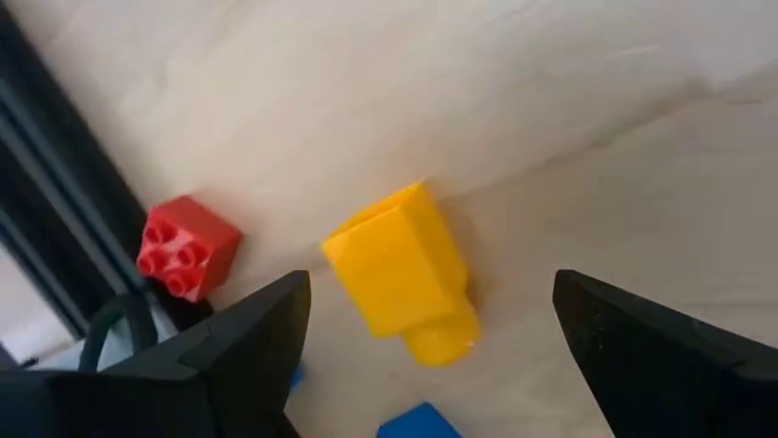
Leave the leftmost of the two items and take the other. Which one gets taken, the tall yellow plastic block at pixel (390, 251) or the red block at pixel (190, 243)?
=> The tall yellow plastic block
If a spotlight sweeping sideways lit the red block at pixel (190, 243) first and then the tall yellow plastic block at pixel (390, 251), which way was it moving, left or right?
=> Right
